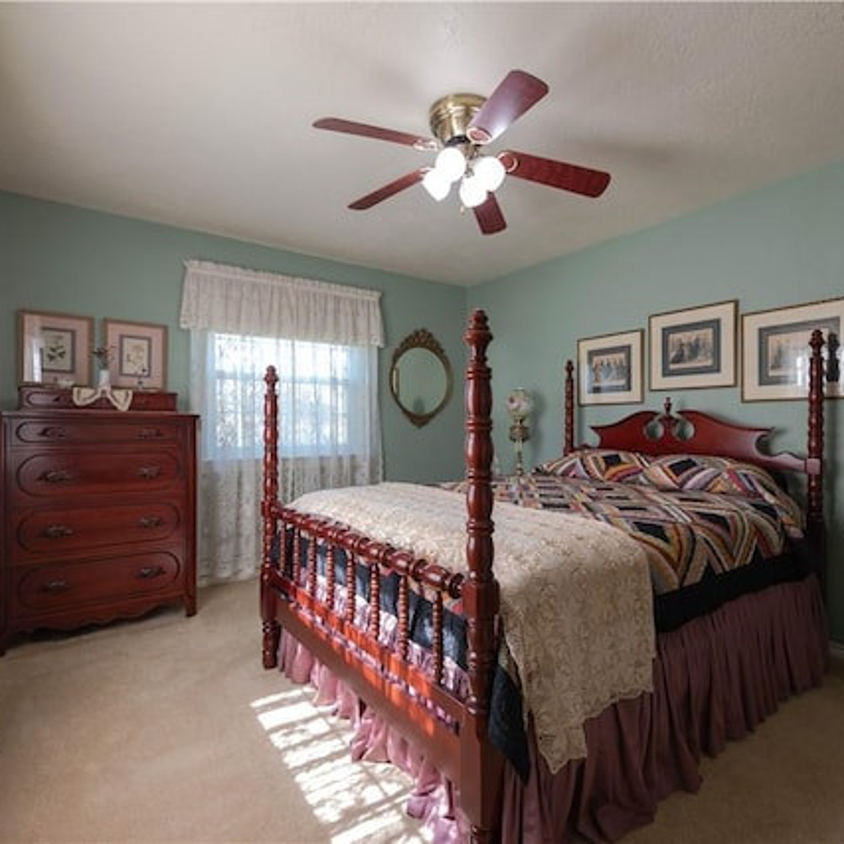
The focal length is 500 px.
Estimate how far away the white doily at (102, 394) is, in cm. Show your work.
Endpoints: (71, 395), (132, 401)
Actual size ≈ 35.0 cm
Size in the image = sqrt((132 - 71)^2 + (401 - 395)^2) = 61 px
Depth = focal length * actual size / size in the image = 500 * 35.0 / 61 = 286.9 cm
